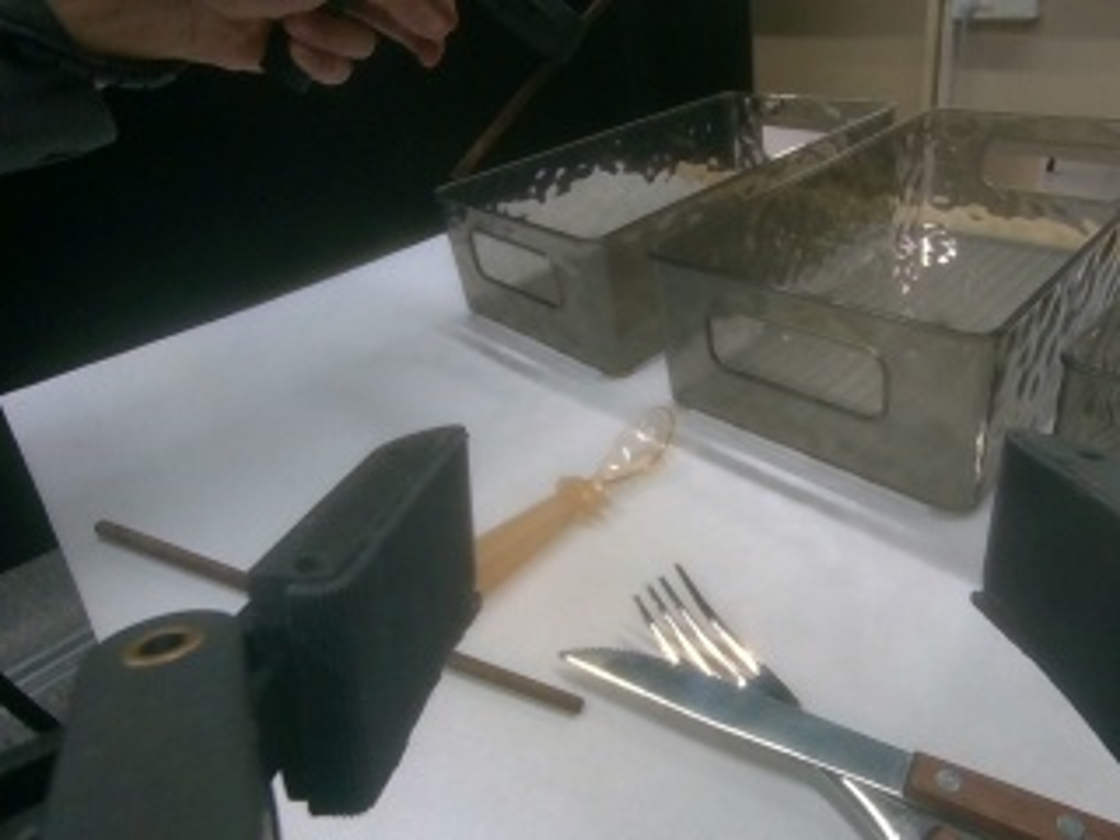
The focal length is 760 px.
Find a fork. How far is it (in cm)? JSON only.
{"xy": [694, 642], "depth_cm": 24.8}
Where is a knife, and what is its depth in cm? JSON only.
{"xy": [985, 803], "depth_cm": 18.1}
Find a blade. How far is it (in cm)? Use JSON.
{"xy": [740, 712], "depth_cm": 21.6}
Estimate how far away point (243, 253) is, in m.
1.001
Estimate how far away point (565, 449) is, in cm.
34.8
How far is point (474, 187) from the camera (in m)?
0.455
